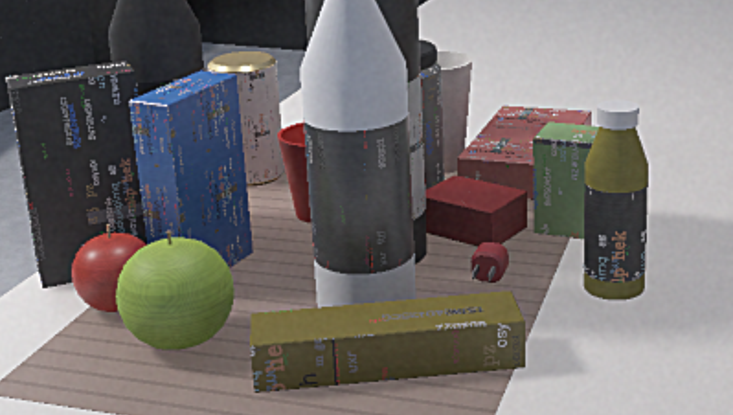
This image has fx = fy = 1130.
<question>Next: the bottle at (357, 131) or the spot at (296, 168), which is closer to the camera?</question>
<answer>bottle at (357, 131)</answer>
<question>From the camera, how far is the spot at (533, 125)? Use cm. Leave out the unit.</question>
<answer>112.6</answer>
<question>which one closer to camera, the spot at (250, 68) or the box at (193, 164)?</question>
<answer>box at (193, 164)</answer>
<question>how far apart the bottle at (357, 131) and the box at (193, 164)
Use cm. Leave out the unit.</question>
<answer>15.9</answer>
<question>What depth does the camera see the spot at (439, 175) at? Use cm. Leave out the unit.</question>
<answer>103.2</answer>
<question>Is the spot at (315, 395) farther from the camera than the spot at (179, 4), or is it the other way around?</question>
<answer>spot at (179, 4)</answer>
